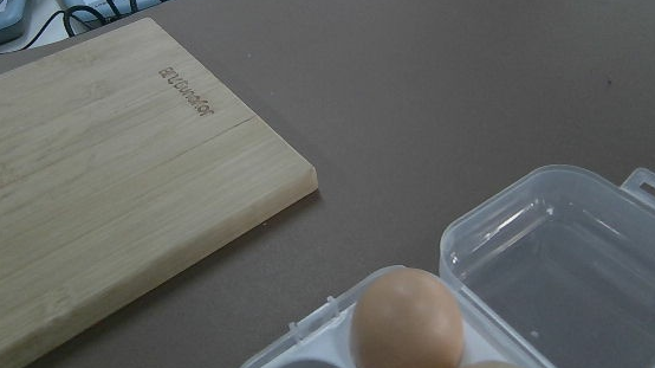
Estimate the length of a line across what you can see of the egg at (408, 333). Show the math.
Real size ≈ 4.1 cm
Edge pixels: (350, 333), (462, 333)
Apparent size = 462 − 350 = 112 px
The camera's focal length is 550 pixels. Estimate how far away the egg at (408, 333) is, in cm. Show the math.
Distance = focal length × real size / apparent size = 550 × 4.1 / 112 = 20.1 cm
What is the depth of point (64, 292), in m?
0.26
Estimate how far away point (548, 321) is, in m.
0.24
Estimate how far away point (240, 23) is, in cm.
47.6
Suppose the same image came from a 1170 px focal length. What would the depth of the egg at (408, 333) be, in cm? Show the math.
Distance = focal length × real size / apparent size = 1170 × 4.1 / 112 = 42.8 cm
